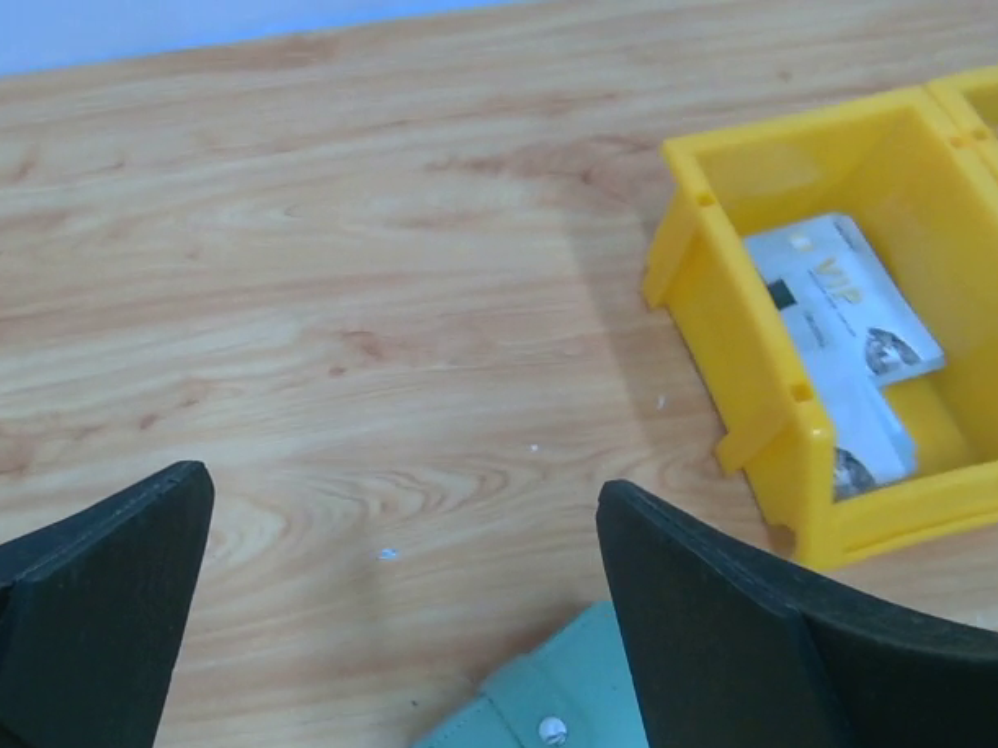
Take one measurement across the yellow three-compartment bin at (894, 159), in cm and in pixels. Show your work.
Real size ≈ 18.4 cm
Edge pixels: (843, 105), (939, 535)
Apparent size = √((939 - 843)² + (535 - 105)²) = 441 px
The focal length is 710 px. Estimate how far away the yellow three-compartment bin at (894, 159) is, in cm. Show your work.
Distance from the camera = focal length × real size / apparent size = 710 × 18.4 / 441 = 29.6 cm
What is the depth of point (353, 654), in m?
0.29
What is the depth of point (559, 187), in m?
0.39
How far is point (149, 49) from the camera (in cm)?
45.9
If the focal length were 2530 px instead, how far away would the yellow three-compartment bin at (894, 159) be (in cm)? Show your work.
Distance from the camera = focal length × real size / apparent size = 2530 × 18.4 / 441 = 105.6 cm
